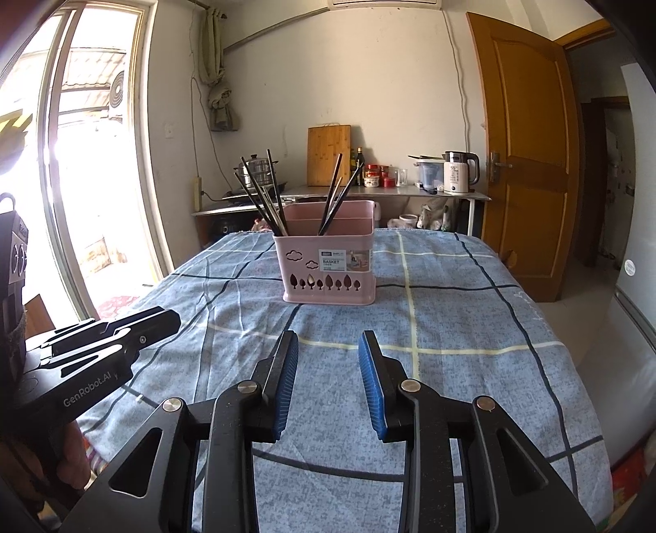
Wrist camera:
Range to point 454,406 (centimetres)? about 6.7 centimetres
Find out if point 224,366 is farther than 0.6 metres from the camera no
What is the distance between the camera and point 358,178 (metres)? about 1.628 metres
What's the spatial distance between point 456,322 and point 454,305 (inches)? about 1.7 inches
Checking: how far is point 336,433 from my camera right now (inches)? about 7.6 inches
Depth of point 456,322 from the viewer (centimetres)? about 30.7 centimetres
